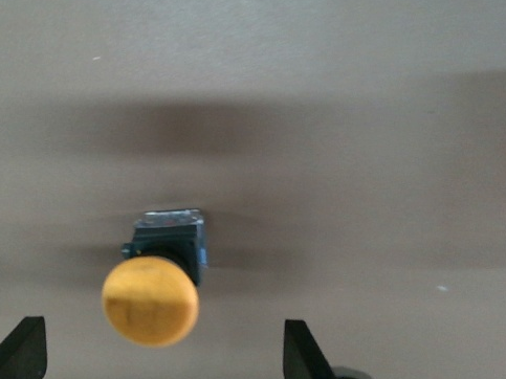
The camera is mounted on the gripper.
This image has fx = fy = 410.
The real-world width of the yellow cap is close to 3.8 centimetres.
